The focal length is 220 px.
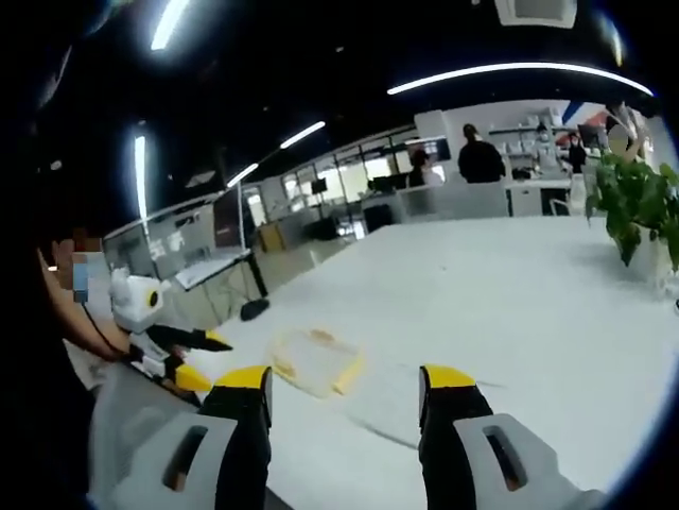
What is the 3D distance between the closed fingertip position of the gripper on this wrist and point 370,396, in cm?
18.6

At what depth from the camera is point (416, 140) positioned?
2940 millimetres

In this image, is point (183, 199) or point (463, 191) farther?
point (183, 199)

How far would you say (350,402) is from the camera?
260 mm

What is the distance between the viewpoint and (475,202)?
1.268 meters

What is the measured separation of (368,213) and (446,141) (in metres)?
2.206

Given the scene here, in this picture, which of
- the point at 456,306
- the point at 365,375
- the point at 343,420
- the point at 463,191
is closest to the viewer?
the point at 343,420

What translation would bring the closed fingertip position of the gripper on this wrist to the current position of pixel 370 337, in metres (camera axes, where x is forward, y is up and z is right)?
(0.262, -0.082, 0.038)

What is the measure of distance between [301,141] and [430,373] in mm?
5991

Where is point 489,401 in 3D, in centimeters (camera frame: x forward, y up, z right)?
(19.0, -16.9, 17.7)

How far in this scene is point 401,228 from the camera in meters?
1.157

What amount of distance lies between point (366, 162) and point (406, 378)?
17.895 feet

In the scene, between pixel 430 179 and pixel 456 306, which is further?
pixel 430 179

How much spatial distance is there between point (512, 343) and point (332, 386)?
0.284 metres

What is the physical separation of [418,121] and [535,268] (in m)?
5.186

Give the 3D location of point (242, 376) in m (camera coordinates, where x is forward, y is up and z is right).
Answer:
(0.085, -0.052, -0.046)

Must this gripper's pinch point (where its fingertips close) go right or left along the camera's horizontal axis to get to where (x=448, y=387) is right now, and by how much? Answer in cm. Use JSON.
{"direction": "right", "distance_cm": 3.2}

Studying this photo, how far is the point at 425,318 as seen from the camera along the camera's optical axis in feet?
1.297

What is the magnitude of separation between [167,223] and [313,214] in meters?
3.689

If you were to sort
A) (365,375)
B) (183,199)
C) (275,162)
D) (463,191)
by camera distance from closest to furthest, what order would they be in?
(365,375) → (463,191) → (183,199) → (275,162)

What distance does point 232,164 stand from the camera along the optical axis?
451.9 cm

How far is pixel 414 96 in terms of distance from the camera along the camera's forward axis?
3726mm

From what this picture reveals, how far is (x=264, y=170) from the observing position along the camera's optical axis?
5.263 meters

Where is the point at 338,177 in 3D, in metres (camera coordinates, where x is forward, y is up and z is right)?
(5.253, 2.055, -0.117)

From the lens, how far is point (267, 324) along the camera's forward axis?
1.724ft

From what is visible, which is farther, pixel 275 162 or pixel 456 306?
pixel 275 162

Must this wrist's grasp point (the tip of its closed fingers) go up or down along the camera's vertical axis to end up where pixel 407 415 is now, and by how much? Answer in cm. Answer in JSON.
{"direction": "down", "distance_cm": 13.1}
